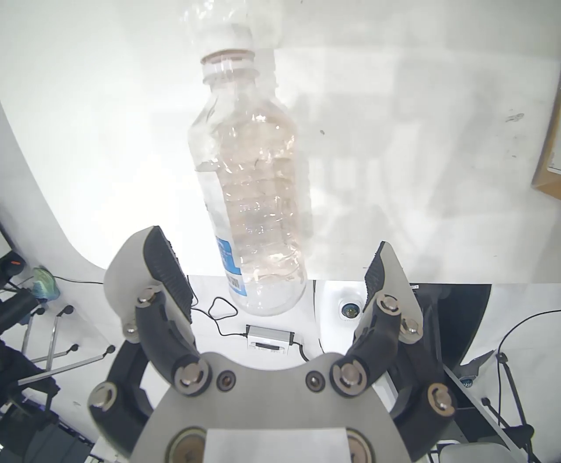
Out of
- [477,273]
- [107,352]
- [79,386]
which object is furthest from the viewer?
[79,386]

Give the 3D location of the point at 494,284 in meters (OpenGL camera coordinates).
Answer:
(0.218, -0.050, -0.192)

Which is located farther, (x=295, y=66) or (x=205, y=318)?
(x=205, y=318)

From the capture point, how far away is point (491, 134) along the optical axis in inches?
5.25

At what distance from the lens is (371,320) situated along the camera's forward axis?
3.21 inches

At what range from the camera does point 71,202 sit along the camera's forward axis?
21.1cm

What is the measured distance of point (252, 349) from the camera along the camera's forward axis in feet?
4.43

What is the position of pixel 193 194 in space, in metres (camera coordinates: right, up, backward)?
(-0.072, 0.036, -0.188)

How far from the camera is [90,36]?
0.14 meters

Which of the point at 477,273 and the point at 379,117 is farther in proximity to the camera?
the point at 477,273

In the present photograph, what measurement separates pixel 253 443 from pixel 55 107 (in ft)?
0.89

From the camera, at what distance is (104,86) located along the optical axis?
0.15 meters

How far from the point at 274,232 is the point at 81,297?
1.82 meters

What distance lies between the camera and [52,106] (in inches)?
6.43

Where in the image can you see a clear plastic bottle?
(250, 176)

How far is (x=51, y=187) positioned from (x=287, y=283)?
264mm

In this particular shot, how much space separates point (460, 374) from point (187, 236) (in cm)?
97.8

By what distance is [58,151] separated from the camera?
0.603ft
